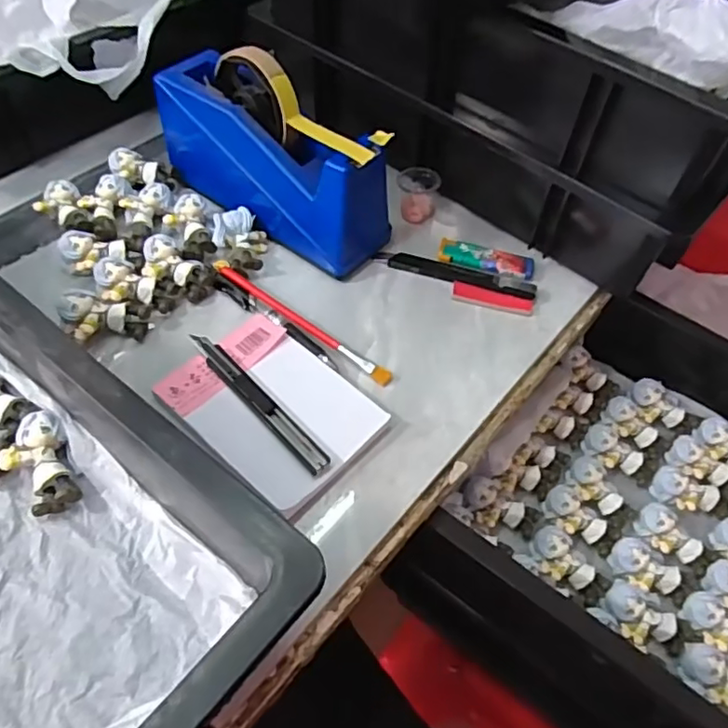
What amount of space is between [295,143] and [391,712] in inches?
17.78

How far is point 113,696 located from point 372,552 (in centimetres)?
15.5

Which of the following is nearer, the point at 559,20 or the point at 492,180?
the point at 559,20

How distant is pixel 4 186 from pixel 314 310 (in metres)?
0.322

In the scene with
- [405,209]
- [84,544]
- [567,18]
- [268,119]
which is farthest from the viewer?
[405,209]

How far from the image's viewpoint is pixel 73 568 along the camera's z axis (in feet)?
1.110

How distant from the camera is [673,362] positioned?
1.964 ft

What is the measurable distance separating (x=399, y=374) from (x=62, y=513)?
233 millimetres

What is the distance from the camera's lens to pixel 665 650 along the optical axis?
0.456 metres

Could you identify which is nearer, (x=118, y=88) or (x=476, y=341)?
(x=476, y=341)

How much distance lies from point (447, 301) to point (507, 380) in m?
0.084

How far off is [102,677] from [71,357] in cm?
16.4

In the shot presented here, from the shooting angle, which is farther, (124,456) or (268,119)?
(268,119)

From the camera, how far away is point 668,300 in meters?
0.986

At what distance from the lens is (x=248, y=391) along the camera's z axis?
0.398m

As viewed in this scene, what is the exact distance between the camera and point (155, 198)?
1.642ft

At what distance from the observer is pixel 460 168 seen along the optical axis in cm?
55.3

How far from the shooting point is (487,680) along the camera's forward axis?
1.944 feet

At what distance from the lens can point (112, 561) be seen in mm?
340

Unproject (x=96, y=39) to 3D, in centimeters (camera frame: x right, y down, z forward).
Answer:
(-23.1, -28.0, 52.3)

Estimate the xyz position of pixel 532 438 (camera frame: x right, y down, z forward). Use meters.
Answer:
(0.151, 0.067, 0.541)

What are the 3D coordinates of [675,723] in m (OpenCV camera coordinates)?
(0.193, 0.223, 0.372)

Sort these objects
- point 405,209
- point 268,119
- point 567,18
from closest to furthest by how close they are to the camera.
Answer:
1. point 567,18
2. point 268,119
3. point 405,209
